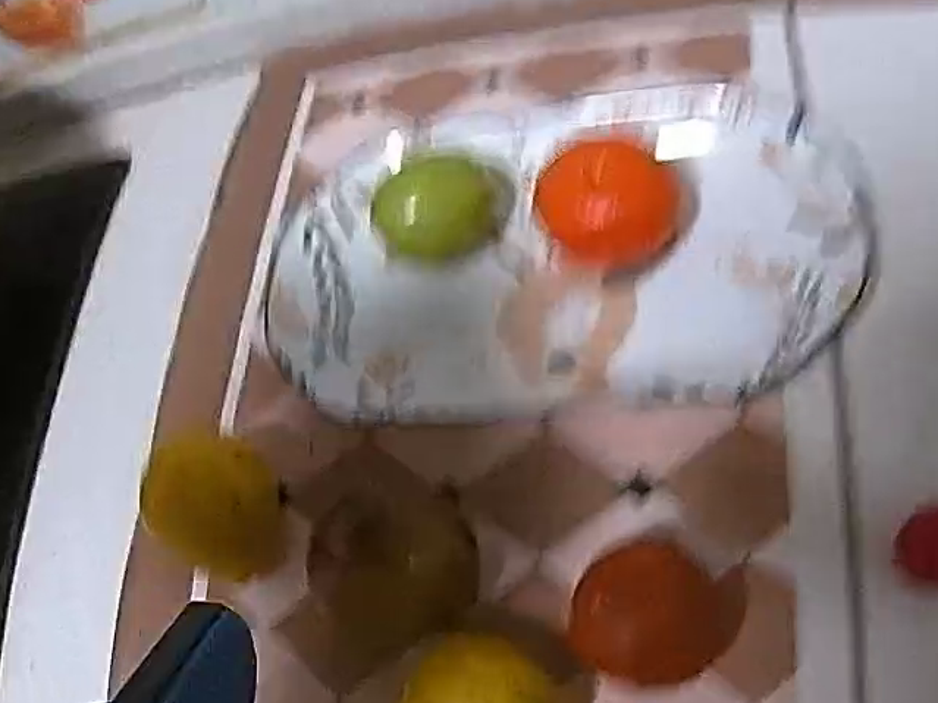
green apple position in the image:
(438, 203)
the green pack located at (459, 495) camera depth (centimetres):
Can't see any green pack.
patterned plate position in the image:
(758, 303)
